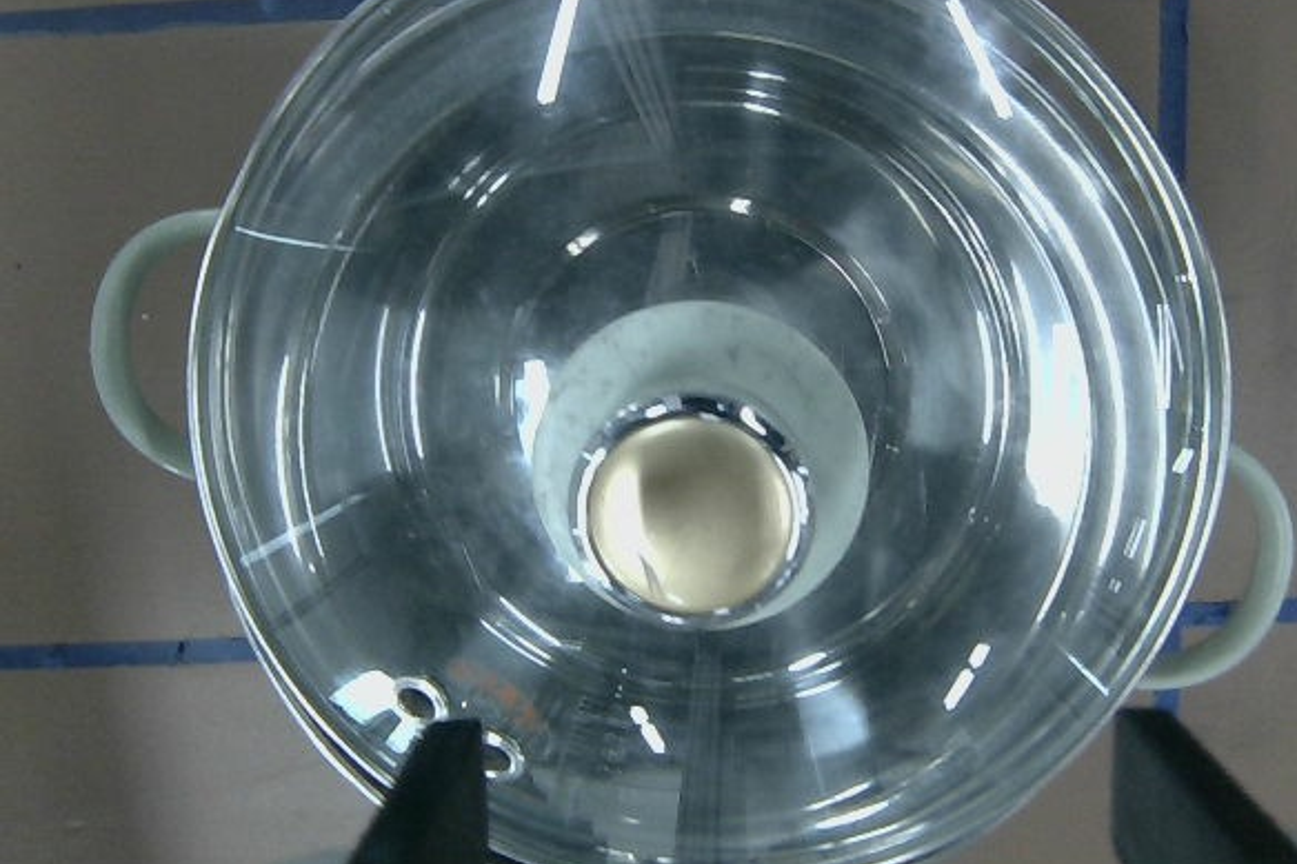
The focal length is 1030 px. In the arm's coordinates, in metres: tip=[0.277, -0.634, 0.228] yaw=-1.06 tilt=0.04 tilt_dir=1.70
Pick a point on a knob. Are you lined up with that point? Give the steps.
Knob: at (691, 520)
Spot straight below the gripper: (770, 470)
Error right in the image ≈ -0.017 m
Error up in the image ≈ 0.029 m (measured in the arm's xy plane; from this camera angle, the point appears below the landing spot)
Image right, in the arm's axes = (cos(yaw), sin(yaw)) = (cos(-1.06), sin(-1.06)) = (0.489, -0.872)
Image up, in the arm's axes = (-sin(yaw), cos(yaw)) = (0.872, 0.489)
Move = error right × image right + error up × image up = -0.017 × (0.489, -0.872) + 0.029 × (0.872, 0.489) = (0.017, 0.029) m
Target = tip + move = (0.277, -0.634) + (0.017, 0.029) = (0.294, -0.605) m
Length of the move = √(0.017² + 0.029²) = 0.034 m
Lined up (within 0.02 m)? 0.034 ≥ 0.02, so no
